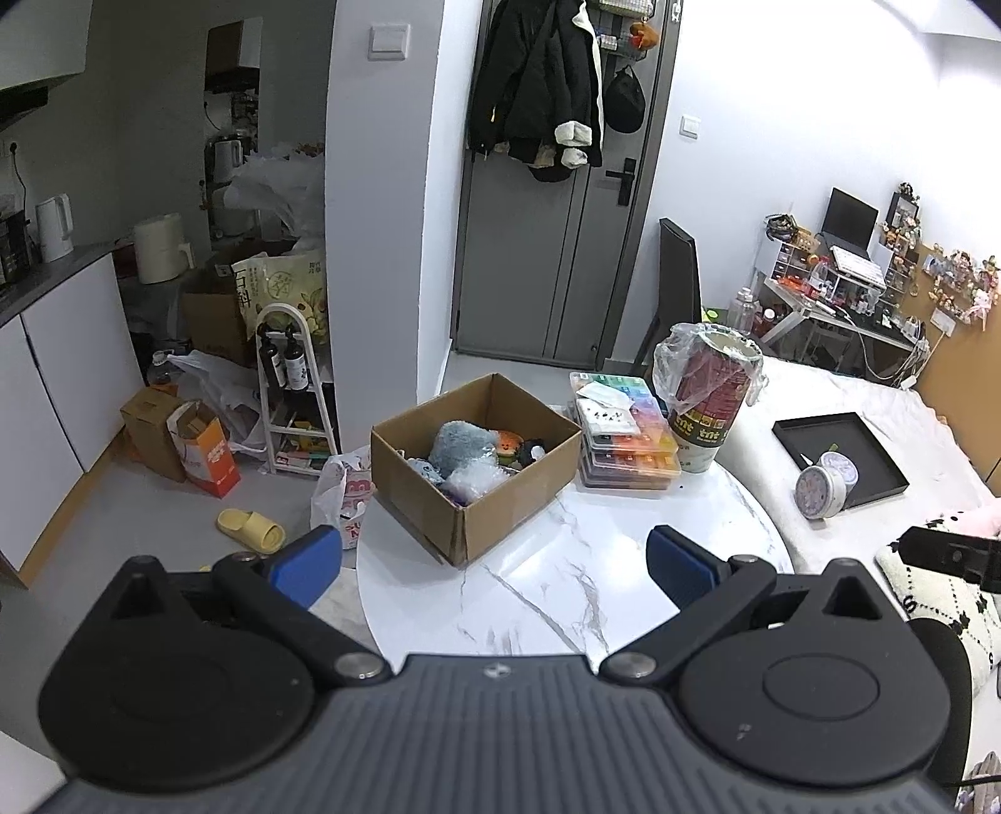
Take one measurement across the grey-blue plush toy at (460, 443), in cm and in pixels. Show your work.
Real span ~ 7.8 cm
Opposite edges: (428, 459), (488, 431)
Span in pixels = sqrt((488 - 428)**2 + (459 - 431)**2) = 66 px
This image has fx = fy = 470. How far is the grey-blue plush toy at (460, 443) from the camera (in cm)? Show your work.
Distance from the camera = focal length * real span / span in pixels = 470 * 7.8 / 66 = 55.5 cm
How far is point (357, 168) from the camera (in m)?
0.915
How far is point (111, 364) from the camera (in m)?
1.271
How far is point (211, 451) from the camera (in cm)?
124.7
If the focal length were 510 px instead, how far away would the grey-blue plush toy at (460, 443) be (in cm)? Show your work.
Distance from the camera = focal length * real span / span in pixels = 510 * 7.8 / 66 = 60.3 cm
